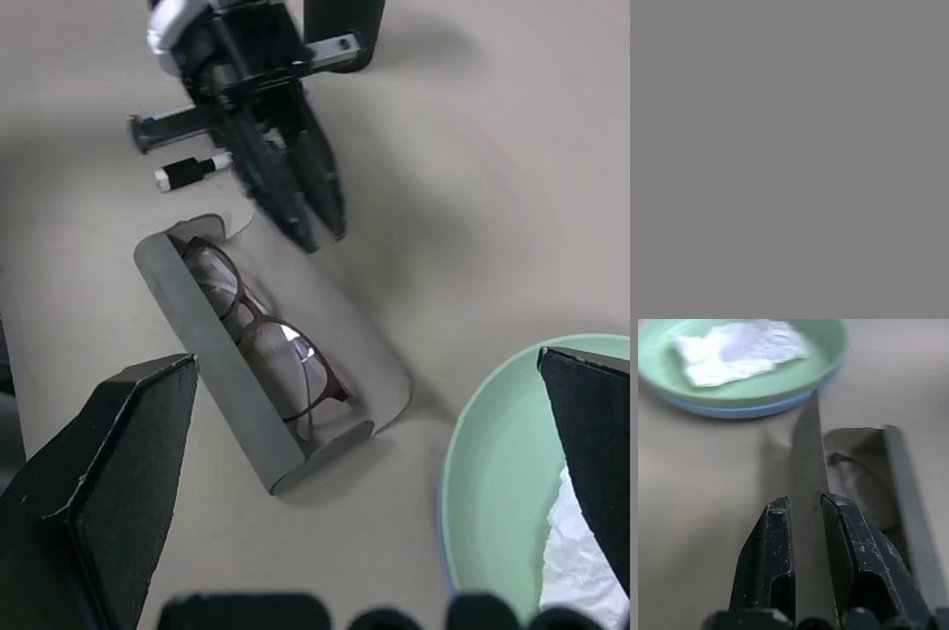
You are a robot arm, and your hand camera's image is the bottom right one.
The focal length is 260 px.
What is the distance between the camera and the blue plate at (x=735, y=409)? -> approximately 185 mm
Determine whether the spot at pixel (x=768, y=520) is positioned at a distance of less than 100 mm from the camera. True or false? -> true
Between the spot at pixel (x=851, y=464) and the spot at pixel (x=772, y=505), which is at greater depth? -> the spot at pixel (x=851, y=464)
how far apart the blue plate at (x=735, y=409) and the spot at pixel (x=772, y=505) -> approximately 121 mm
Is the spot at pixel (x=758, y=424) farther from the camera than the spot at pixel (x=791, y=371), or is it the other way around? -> the spot at pixel (x=791, y=371)
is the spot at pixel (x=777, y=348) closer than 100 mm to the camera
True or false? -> false
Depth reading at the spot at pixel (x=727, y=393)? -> approximately 217 mm
